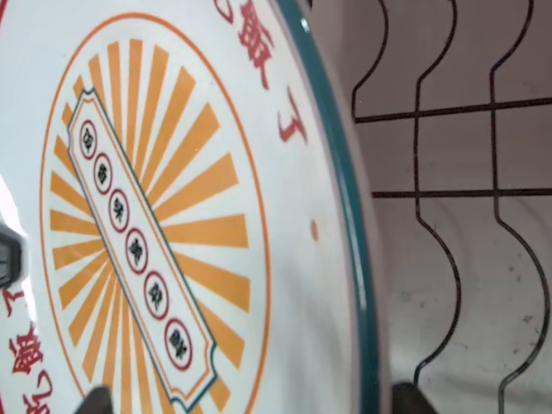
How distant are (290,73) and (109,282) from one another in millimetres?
113

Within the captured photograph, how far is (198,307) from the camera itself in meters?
0.150

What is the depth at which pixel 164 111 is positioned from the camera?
148mm

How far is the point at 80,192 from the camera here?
18.8 centimetres

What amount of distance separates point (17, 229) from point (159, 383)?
0.304 feet

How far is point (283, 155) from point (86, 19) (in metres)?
0.098

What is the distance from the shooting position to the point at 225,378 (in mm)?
145

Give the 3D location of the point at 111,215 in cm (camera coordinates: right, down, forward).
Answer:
(-5.3, 0.2, 17.7)

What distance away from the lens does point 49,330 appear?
0.209 meters

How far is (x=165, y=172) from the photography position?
153 millimetres

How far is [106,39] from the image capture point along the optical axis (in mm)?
162

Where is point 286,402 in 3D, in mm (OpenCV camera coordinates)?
(1, 36, 124)

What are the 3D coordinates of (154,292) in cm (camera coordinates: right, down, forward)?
(-3.6, 2.2, 16.5)

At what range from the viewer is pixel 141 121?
0.516 ft

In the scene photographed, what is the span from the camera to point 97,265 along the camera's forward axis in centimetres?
18.7

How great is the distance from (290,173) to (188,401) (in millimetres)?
79

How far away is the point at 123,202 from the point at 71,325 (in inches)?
2.17
